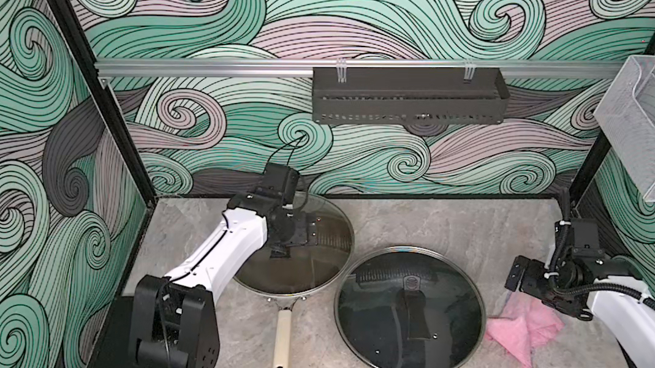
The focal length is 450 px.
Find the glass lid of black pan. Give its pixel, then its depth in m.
(409, 313), 1.062 m
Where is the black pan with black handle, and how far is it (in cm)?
(408, 315), 106.2 cm
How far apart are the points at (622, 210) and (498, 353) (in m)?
0.484
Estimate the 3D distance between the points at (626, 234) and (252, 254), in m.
0.904
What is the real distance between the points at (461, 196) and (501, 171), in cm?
12.6
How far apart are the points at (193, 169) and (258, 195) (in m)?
0.528
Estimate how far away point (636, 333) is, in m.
0.522
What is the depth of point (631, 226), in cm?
104.3
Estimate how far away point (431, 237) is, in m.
1.149
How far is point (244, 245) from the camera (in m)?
0.629
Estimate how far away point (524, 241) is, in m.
1.147
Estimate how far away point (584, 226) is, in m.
0.695
